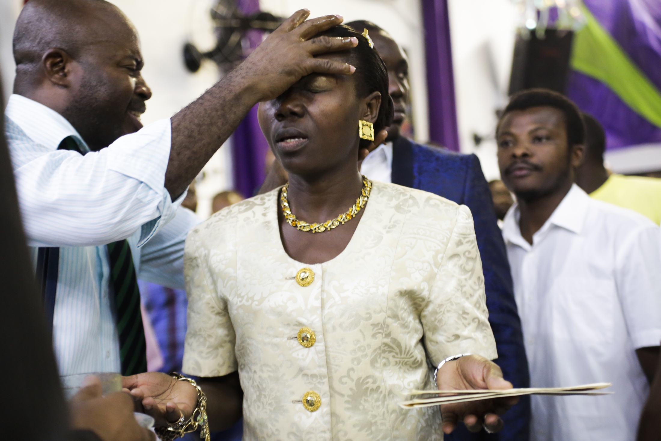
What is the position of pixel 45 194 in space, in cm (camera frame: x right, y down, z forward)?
(-56, -5, 119)

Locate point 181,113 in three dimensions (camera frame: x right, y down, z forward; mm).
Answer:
(-320, -231, 1301)

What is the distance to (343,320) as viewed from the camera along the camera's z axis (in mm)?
1198

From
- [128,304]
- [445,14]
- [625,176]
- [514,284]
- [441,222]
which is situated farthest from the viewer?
[445,14]

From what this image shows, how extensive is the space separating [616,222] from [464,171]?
71 centimetres

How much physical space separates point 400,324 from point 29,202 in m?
0.77

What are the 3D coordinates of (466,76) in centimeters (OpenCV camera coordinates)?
(176, -186, 784)

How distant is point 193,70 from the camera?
4.84m

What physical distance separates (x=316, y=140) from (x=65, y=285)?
68cm

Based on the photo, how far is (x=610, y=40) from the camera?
767 centimetres

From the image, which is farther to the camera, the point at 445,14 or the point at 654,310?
the point at 445,14

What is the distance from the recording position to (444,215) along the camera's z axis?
128 cm

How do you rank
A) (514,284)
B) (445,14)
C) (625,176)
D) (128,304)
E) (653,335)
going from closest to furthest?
(128,304) < (653,335) < (514,284) < (625,176) < (445,14)

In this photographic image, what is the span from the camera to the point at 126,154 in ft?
4.04

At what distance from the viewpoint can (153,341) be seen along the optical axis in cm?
275

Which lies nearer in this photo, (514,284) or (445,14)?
(514,284)

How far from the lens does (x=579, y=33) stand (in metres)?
7.73

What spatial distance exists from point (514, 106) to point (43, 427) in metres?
2.31

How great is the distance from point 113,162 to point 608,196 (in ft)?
9.08

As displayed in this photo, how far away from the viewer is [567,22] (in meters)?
7.28

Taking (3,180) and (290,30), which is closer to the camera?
(3,180)

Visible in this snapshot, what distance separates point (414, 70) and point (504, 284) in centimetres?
587

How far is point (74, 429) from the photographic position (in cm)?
69
